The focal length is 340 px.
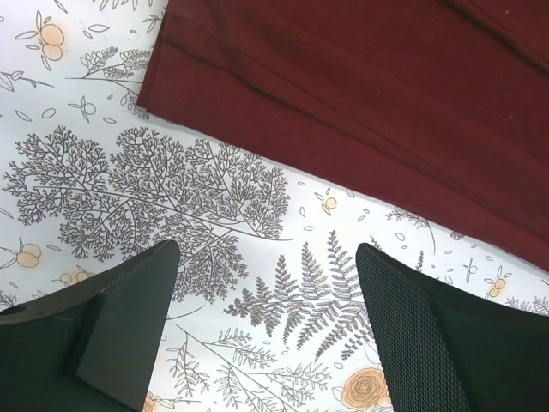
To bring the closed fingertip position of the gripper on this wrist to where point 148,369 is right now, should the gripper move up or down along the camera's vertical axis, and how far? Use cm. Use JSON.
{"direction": "down", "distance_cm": 3.8}

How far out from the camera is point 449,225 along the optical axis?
0.235 metres

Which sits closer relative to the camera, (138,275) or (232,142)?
(138,275)

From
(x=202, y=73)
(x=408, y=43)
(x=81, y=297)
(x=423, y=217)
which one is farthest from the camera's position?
(x=423, y=217)

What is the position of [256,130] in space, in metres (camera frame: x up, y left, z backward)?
(0.045, 0.007, -0.190)

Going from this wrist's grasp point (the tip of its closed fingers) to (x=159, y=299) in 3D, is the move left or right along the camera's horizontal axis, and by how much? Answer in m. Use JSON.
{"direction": "left", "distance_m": 0.039}

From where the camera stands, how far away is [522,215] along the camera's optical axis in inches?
9.46

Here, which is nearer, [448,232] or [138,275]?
[138,275]

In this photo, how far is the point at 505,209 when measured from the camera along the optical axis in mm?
236

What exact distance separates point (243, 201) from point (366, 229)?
0.282 feet

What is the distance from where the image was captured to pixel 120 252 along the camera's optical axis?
7.80 inches

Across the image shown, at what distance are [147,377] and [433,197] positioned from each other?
0.655ft

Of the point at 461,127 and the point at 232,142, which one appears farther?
the point at 461,127

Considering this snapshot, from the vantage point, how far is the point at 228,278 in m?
0.216

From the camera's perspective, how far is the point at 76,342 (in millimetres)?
73

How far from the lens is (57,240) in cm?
18.9

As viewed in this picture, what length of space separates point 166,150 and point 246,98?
53 mm

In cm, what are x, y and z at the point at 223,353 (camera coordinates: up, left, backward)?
(-9.9, 3.1, -23.1)

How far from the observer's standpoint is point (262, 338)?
0.234 m

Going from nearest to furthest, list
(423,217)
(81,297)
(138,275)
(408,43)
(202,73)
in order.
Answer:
(81,297), (138,275), (202,73), (408,43), (423,217)

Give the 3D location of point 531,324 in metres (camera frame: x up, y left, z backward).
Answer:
(-0.021, -0.048, -0.060)

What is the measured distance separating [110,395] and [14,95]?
6.15 inches

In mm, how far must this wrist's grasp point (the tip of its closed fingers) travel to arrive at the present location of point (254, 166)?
66

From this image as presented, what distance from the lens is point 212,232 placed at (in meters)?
0.205

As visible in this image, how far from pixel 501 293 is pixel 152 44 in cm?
30.4

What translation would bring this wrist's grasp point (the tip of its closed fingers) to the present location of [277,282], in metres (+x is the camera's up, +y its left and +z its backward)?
(-0.031, -0.008, -0.074)

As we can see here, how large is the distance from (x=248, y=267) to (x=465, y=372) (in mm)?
159
